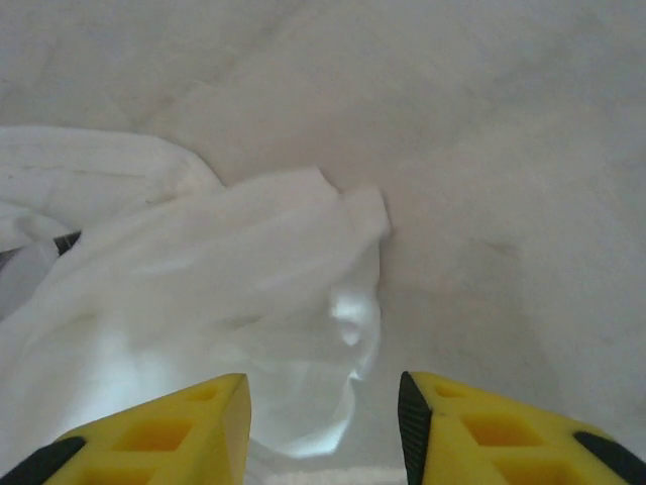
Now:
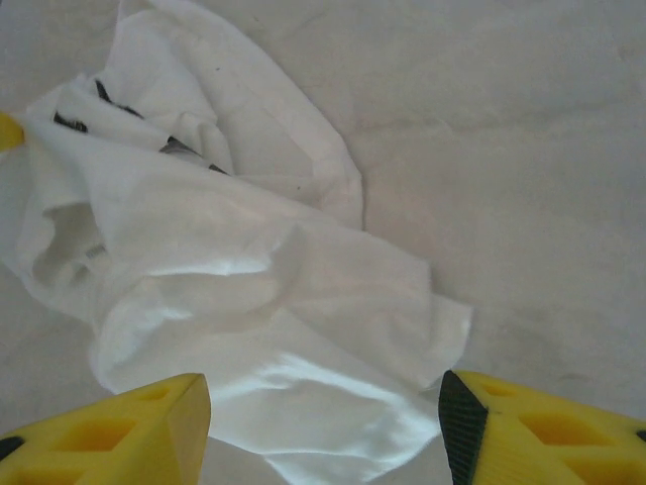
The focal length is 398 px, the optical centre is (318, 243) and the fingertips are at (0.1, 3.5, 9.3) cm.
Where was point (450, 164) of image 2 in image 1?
[220, 112]
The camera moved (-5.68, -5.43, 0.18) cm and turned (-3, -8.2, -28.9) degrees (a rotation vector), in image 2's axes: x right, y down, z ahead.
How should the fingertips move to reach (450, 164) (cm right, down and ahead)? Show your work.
In image 1: (220, 112)
Lens distortion: small
With the camera's turn undone = (220, 112) rotated by (3, 8.2, 28.9) degrees = (356, 74)
Parallax in x = 356 − 450 = -94 px
Pixels from centre = 356 − 318 = 38 px
Depth = (focal length × move right − pixels from centre × move ahead) ÷ parallax = (398 × (-5.68) − 38 × 0.18) ÷ (-94) = (-2260.64 − 6.84) ÷ (-94) = -2267.48 ÷ (-94) = 24.1 cm
Right of the camera = (x − centre x) × depth ÷ focal length = (450 − 318) × 24.1 ÷ 398 = 8.0 cm
Down from the camera = (y − centre y) × depth ÷ focal length = (164 − 243) × 24.1 ÷ 398 = -4.8 cm
From the fingertips = (right, down, depth) − fingertips = (8.0, -4.8, 24.1) − (0.1, 3.5, 9.3) = (7.9, -8.3, 14.8) cm
If I closed now, would that point be between the fingertips? no
